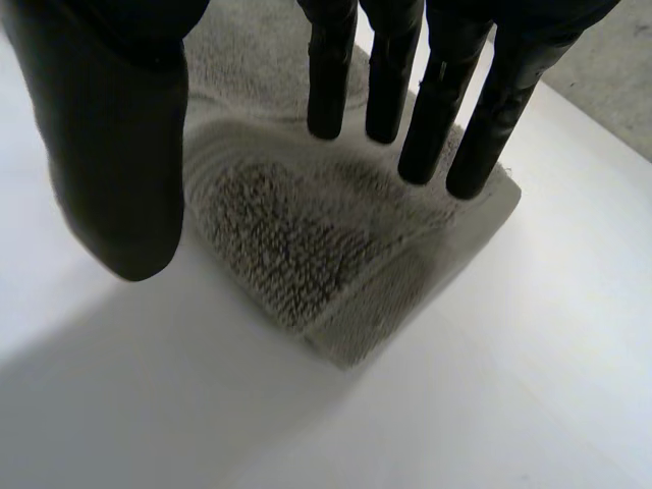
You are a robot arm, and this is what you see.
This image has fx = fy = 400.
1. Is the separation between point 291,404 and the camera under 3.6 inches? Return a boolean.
false
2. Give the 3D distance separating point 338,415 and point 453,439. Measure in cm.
4.9 centimetres
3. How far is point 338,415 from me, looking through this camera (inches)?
5.7 inches
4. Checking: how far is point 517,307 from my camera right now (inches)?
7.9 inches
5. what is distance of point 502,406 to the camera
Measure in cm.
17.0 centimetres
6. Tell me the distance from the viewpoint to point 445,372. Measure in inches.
6.6 inches
